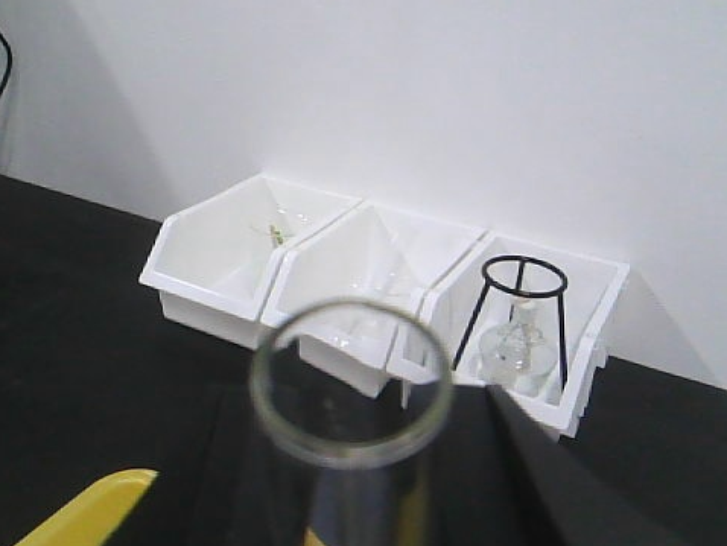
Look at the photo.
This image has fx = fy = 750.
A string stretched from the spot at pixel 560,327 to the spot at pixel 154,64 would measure 639 millimetres.
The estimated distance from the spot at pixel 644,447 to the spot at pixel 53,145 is 928 millimetres.
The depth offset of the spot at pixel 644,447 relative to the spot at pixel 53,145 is -429 millimetres.
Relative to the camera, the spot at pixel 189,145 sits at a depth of 1029 millimetres.
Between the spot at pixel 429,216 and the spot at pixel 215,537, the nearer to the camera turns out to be the spot at pixel 215,537.
